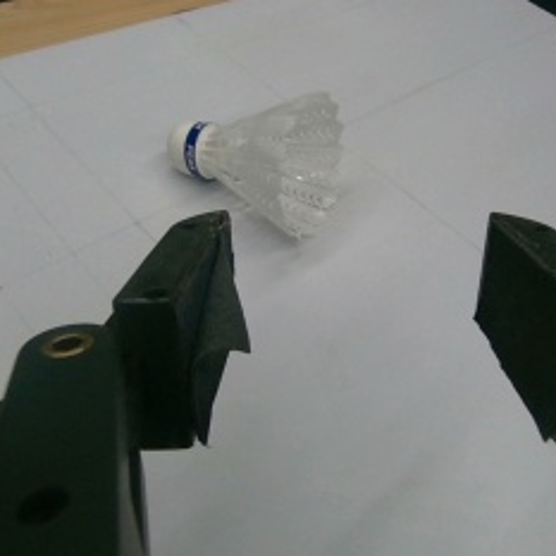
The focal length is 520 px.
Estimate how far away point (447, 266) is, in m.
0.246
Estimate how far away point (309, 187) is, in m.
0.256
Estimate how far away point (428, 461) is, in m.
0.185
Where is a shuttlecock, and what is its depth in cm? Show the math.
Pixel: (268, 158)
Opposite edges: (251, 117), (279, 231)
Size in pixels = sqrt((279 - 251)^2 + (231 - 117)^2) = 117 px
True size ≈ 4.9 cm
Depth = focal length * true size / size in pixels = 520 * 4.9 / 117 = 21.8 cm
